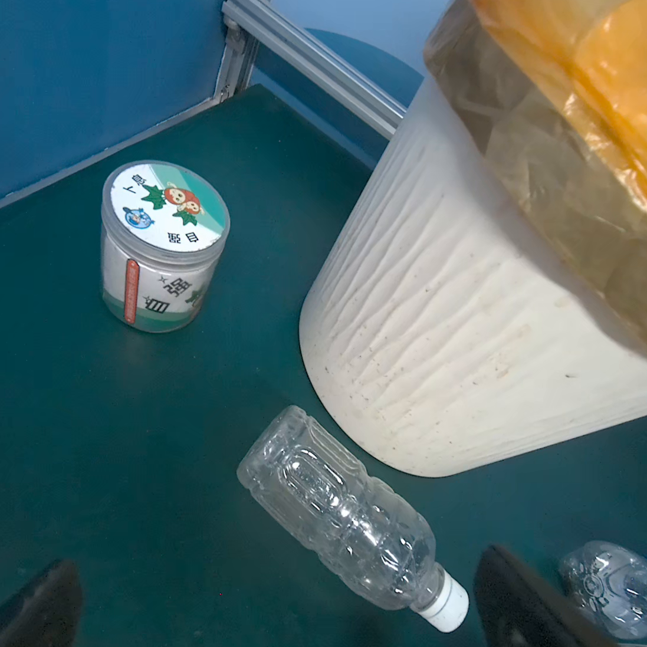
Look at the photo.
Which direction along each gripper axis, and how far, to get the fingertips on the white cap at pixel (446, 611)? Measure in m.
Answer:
Right: 0.105 m, down: 0.158 m, forward: 0.080 m.
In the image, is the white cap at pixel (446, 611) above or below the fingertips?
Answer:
Below.
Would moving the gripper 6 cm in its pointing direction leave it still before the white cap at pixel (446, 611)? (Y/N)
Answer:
Y.
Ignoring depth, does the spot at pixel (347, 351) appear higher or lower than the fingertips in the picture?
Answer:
Higher.
